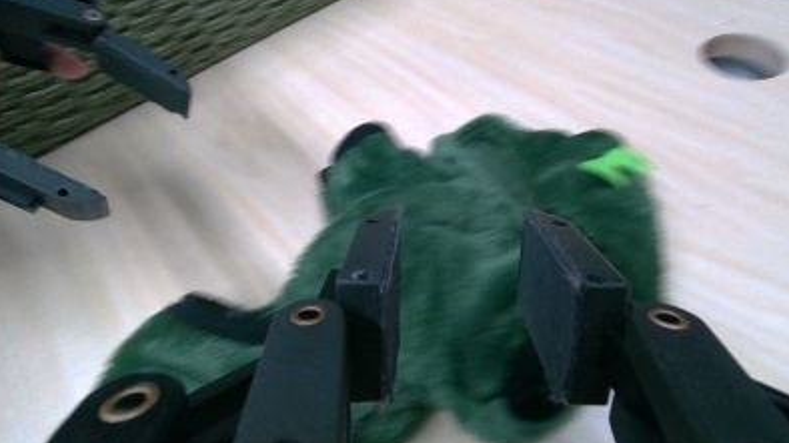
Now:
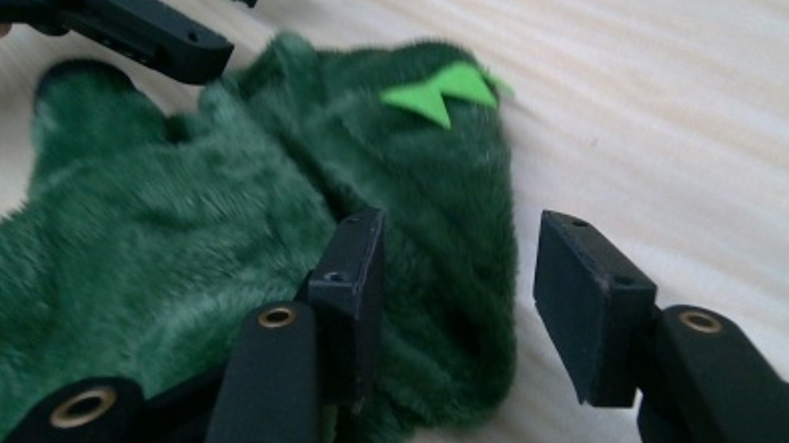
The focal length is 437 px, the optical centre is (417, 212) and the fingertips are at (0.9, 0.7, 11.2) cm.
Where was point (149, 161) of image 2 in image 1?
[431, 190]
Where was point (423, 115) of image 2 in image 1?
[604, 179]
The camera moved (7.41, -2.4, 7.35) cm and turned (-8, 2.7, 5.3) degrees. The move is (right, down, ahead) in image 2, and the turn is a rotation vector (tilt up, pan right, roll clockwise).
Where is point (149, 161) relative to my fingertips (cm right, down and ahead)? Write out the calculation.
Match in image 1: (431, 190)
Lens distortion: small
Without the rotation = (431, 190) rotated by (8, -2.7, -5.3) degrees = (405, 128)
Parallax in x = 405 − 149 = 256 px
Pixels from centre = 405 − 417 = -12 px
Depth = (focal length × move right − pixels from centre × move ahead) ÷ parallax = (437 × 7.41 − (-12) × 7.35) ÷ 256 = (3238.17 − (-88.2)) ÷ 256 = 3326.37 ÷ 256 = 13.0 cm
Right of the camera = (x − centre x) × depth ÷ focal length = (149 − 417) × 13.0 ÷ 437 = -8.0 cm
Down from the camera = (y − centre y) × depth ÷ focal length = (161 − 212) × 13.0 ÷ 437 = -1.5 cm
From the fingertips = (right, down, depth) − fingertips = (-8.0, -1.5, 13.0) − (0.9, 0.7, 11.2) = (-8.9, -2.2, 1.8) cm
If I closed now, would that point be between the fingertips? no
